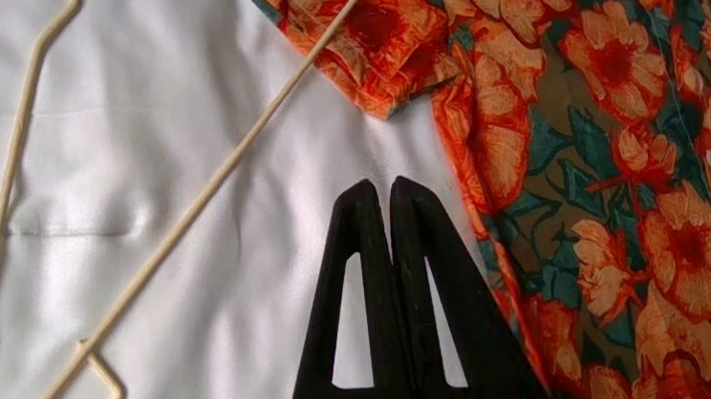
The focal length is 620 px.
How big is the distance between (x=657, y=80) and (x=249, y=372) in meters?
0.390

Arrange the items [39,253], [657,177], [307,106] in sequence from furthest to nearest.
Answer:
1. [657,177]
2. [307,106]
3. [39,253]

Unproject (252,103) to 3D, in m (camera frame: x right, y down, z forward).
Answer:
(-0.055, -0.051, 0.328)

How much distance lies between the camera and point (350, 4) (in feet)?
1.209

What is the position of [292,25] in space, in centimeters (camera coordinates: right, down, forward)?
(-3.6, -9.9, 35.6)

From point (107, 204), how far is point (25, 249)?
0.039m

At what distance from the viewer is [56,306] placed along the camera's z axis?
25.5cm

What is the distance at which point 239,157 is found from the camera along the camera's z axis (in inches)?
12.36

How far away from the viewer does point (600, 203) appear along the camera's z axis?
430mm

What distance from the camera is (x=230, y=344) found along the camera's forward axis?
0.949 ft

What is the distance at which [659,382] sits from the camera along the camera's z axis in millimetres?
418

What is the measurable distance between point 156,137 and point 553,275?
0.859ft

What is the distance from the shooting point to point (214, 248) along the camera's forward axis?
0.973ft

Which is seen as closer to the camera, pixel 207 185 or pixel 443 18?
pixel 207 185

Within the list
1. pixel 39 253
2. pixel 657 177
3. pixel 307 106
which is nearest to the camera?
pixel 39 253

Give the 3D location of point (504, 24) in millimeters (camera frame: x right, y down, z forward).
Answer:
(99, -117, 422)

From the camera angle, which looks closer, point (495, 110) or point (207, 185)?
point (207, 185)

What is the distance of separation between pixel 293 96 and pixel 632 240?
0.851ft

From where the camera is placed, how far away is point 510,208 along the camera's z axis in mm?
395

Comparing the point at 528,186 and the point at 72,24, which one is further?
the point at 528,186

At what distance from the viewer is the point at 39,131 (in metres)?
0.269

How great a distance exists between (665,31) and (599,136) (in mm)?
129

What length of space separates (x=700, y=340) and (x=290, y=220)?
1.034 feet
